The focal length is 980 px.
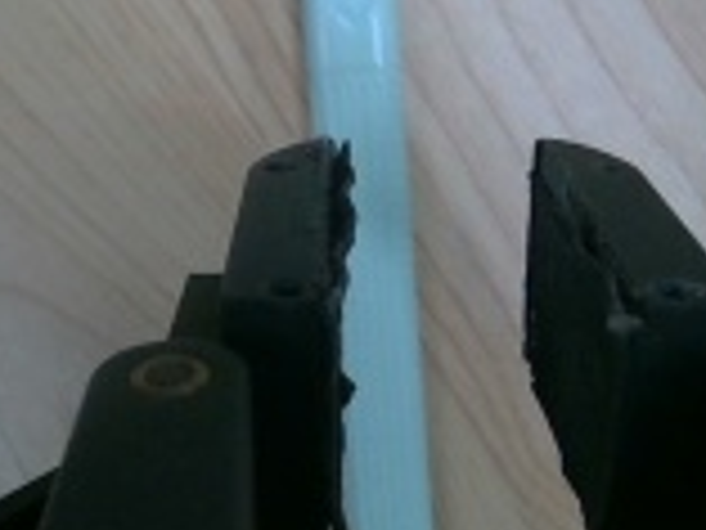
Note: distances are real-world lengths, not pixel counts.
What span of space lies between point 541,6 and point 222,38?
0.145 feet

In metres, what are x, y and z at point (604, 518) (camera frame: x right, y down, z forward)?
(0.020, 0.020, 0.080)

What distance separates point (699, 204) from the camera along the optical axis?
14.2 cm

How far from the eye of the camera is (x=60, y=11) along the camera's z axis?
0.128 m

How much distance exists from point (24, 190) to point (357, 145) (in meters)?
0.046

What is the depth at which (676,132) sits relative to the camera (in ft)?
0.455

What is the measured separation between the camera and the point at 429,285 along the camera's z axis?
0.141m

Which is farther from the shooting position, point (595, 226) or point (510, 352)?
point (510, 352)

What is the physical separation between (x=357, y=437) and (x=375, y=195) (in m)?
0.035

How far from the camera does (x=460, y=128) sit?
136 mm

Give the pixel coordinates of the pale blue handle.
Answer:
[370,226]

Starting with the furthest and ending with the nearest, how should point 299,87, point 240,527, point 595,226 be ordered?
point 299,87 > point 595,226 > point 240,527

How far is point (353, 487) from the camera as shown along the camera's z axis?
144 millimetres

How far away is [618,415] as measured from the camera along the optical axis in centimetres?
7.7

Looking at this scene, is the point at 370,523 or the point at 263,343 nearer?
the point at 263,343

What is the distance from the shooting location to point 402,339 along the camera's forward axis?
14.0cm

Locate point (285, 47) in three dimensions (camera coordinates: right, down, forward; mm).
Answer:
(-9, -30, 131)
